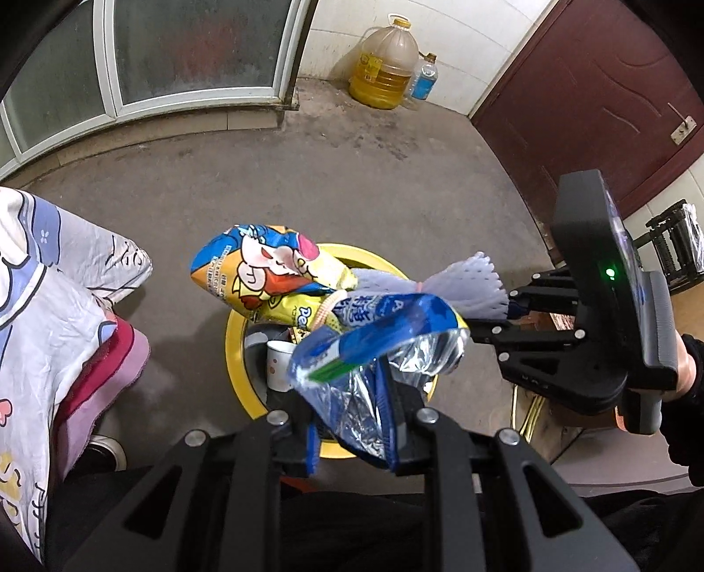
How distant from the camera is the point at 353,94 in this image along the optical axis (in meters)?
1.022

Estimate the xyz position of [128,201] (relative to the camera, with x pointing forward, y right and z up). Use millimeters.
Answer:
(546, -647, 284)

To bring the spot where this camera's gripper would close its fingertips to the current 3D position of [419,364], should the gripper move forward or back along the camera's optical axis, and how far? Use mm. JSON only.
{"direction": "back", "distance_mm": 26}

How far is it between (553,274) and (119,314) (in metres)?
0.753

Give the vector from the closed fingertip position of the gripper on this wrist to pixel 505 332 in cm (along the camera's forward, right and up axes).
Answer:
(3.6, 10.8, 1.1)

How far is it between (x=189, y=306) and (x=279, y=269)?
503mm

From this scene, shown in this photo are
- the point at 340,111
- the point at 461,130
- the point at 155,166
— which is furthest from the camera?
the point at 461,130

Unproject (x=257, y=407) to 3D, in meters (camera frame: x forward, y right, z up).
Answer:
(0.260, -0.101, -0.115)

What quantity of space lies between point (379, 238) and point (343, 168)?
0.925ft

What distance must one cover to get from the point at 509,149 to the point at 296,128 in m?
1.129

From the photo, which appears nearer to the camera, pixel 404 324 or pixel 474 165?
pixel 404 324

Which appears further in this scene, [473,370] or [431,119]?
[431,119]

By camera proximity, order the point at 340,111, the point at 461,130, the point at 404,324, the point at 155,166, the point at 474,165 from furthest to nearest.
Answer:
the point at 461,130
the point at 474,165
the point at 340,111
the point at 155,166
the point at 404,324

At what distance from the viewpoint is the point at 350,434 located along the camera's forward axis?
0.085 meters

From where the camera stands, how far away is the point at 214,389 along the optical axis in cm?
47.9

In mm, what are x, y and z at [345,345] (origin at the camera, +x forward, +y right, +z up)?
(92, -2, -16)

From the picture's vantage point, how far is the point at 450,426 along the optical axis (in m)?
0.070

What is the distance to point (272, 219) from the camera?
2.162ft

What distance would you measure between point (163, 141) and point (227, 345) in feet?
2.873

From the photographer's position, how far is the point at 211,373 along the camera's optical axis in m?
0.488

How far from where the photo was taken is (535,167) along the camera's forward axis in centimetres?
101.2

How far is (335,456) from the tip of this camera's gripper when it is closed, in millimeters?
186

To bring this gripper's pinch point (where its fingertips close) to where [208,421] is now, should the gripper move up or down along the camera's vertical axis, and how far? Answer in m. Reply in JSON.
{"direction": "down", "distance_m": 0.211}

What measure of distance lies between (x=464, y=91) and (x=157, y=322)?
6.031ft

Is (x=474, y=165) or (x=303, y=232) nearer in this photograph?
(x=303, y=232)

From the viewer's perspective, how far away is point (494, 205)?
1007mm

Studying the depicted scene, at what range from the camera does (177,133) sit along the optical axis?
2.176ft
